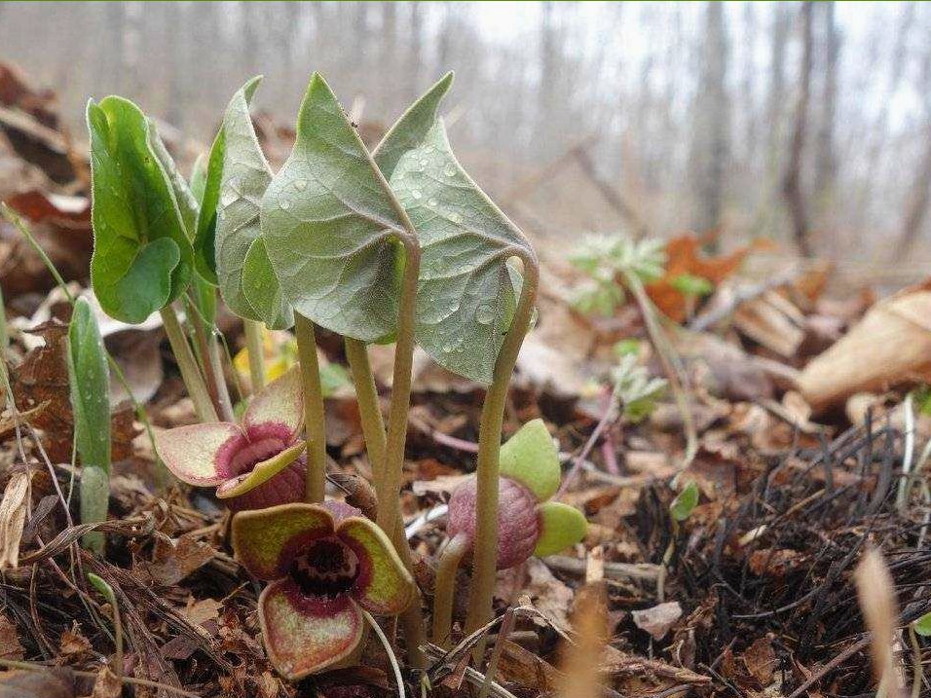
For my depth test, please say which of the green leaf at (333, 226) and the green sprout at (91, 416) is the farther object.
green sprout
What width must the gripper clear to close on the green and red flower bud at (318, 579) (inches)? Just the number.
0.9
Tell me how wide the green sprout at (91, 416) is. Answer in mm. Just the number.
5
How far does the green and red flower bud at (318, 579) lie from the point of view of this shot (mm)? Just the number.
148
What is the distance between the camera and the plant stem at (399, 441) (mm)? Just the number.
151
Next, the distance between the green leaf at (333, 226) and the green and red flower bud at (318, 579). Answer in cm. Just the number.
5.0
